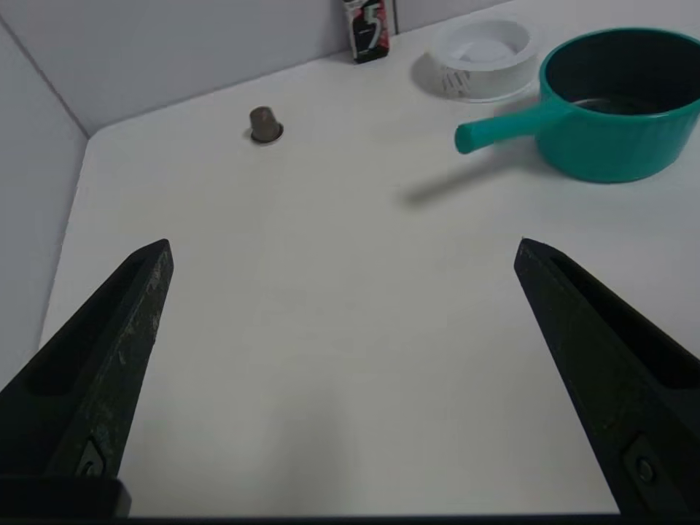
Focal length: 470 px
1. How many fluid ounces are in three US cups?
24 fluid ounces
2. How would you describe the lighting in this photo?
Rather dim, with soft shadows
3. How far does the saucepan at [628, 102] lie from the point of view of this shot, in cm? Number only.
41.1
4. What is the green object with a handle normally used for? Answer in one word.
Cooking
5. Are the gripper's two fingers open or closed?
The gripper's fingers are open.
